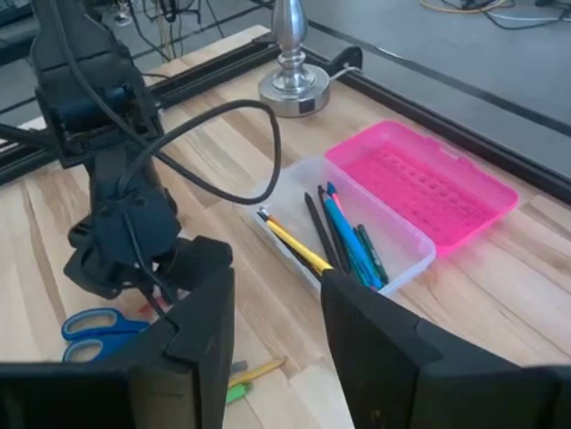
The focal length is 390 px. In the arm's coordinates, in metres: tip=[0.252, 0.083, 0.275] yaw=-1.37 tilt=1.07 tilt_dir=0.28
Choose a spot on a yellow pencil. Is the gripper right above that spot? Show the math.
Yellow pencil: pixel (245, 377)
Where the gripper would land: below the image
Gap right in the image ≈ -0.048 m
Gap up in the image ≈ 0.074 m
Image right, in the arm's axes = (cos(yaw), sin(yaw)) = (cos(-1.37), sin(-1.37)) = (0.199, -0.980)
Image up, in the arm's axes = (-sin(yaw), cos(yaw)) = (0.980, 0.199)
Move = gap right * image right + gap up * image up = -0.048 * (0.199, -0.980) + 0.074 * (0.980, 0.199) = (0.063, 0.062) m
Goal = tip + move = (0.252, 0.083) + (0.063, 0.062) = (0.315, 0.145) m
Length of the move = sqrt(0.063^2 + 0.062^2) = 0.088 m
Lined up (within 0.02 m)? 0.088 >= 0.02, so no
